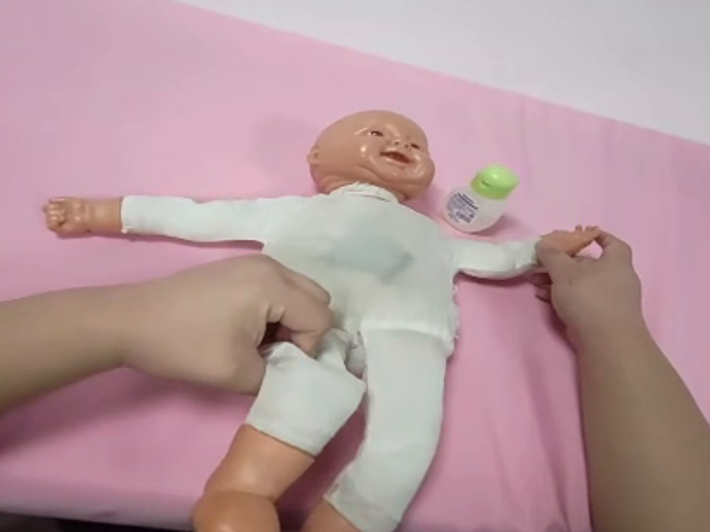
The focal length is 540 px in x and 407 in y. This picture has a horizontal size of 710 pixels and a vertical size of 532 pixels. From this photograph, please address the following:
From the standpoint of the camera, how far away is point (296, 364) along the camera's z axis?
31.8 cm

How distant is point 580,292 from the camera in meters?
0.442

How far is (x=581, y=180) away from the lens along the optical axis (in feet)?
2.356

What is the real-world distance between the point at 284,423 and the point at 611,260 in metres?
0.344

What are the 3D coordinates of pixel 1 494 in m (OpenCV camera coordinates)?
(-0.202, 0.169, 0.342)

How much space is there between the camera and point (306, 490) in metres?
0.371

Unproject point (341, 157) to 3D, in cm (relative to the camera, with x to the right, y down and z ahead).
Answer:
(-1.2, -13.0, 47.2)

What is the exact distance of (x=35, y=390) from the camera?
0.953 ft

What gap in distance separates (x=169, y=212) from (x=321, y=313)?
0.197 m

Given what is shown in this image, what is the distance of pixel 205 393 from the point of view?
0.375 m

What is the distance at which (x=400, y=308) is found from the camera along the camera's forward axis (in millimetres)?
392

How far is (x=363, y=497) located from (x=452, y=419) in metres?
0.125

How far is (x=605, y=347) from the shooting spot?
16.33 inches

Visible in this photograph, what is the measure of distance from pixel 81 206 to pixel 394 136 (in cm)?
26.8

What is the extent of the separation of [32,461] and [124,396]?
0.062m

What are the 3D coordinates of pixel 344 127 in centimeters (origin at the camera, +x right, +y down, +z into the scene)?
(-1.0, -17.2, 48.7)

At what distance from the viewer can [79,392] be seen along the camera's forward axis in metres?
0.369
